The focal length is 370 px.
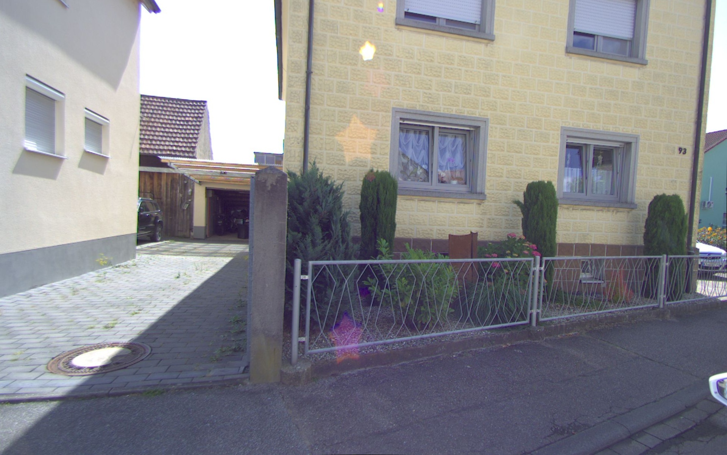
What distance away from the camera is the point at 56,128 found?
6.70m

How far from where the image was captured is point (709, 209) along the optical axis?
31703 millimetres

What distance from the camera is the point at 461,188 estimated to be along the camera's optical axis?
7240 millimetres

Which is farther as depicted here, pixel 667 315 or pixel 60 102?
pixel 60 102

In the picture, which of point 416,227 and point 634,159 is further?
point 634,159

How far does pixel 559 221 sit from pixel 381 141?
399cm

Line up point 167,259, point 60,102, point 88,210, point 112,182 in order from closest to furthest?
point 60,102 → point 88,210 → point 112,182 → point 167,259

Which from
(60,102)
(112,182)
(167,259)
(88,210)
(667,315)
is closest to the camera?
(667,315)

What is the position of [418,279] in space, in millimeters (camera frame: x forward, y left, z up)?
(4229, -591, -531)

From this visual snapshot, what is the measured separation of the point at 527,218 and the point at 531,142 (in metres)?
1.68

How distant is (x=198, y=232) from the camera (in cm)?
1935

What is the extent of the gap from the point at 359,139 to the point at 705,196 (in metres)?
38.1

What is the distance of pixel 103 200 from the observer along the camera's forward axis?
8.45 meters

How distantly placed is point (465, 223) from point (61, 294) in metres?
6.70

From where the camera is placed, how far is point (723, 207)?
32.2 meters

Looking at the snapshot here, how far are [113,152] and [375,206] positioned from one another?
23.2ft

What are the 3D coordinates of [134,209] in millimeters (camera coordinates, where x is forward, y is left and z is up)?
(10285, 6379, 553)

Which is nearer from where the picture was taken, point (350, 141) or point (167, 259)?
point (350, 141)

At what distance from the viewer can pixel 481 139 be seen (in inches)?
280

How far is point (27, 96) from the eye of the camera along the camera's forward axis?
609 centimetres

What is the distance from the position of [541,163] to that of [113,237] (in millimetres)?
9880

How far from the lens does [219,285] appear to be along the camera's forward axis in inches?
265

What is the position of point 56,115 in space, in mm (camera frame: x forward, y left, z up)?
(6679, 5543, 1970)
